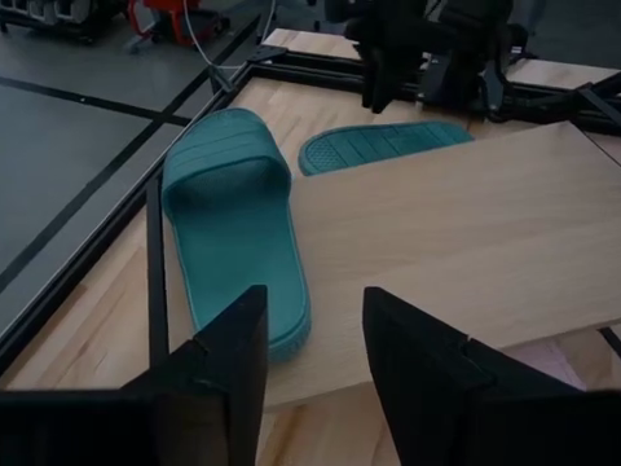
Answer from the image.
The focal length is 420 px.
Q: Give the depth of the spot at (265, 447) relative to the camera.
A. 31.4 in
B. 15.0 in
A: B
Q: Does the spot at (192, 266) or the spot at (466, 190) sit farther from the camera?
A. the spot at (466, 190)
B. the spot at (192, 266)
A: A
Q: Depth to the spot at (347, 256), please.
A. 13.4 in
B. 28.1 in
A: A
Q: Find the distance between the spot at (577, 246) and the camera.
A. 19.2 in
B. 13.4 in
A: B
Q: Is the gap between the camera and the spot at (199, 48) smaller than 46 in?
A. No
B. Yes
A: A
